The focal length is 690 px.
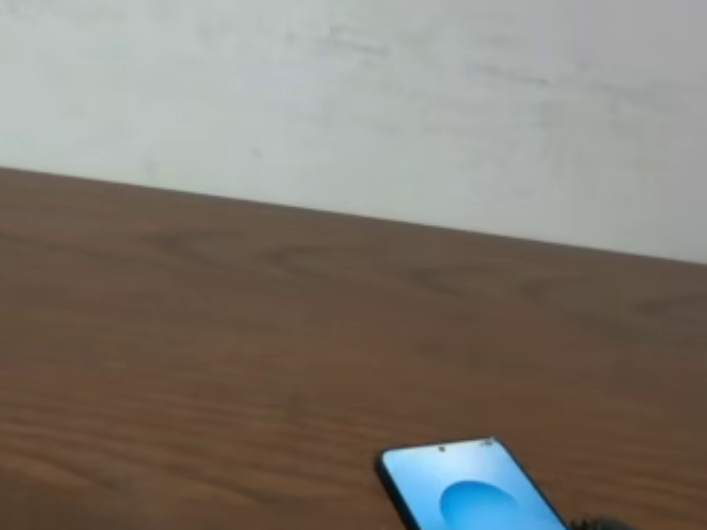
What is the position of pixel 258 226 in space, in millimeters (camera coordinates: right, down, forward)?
(-80, -31, 571)

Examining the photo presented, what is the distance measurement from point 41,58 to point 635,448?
1.679ft

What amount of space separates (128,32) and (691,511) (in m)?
0.503

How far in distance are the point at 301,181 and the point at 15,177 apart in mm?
243

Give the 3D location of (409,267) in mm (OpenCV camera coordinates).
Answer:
(42, 2, 562)

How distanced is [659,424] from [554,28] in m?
0.326

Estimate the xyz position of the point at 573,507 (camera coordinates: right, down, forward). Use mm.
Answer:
(110, 123, 358)

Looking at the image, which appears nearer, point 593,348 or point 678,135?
point 593,348

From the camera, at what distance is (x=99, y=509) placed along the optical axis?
282 mm

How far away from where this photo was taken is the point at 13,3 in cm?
52.2

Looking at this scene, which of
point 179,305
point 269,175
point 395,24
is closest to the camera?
point 179,305

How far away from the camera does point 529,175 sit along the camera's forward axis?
64.6 centimetres

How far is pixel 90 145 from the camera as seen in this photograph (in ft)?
1.890

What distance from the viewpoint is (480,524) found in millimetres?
320

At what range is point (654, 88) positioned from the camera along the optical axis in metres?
0.628

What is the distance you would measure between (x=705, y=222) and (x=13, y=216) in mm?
615

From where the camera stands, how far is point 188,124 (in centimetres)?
58.2

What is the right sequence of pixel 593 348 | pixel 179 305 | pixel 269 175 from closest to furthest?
pixel 179 305, pixel 593 348, pixel 269 175

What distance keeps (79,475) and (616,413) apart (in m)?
0.320

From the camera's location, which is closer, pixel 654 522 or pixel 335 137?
pixel 654 522

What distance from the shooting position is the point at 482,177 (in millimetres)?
641

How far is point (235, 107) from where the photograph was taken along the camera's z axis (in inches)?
22.90
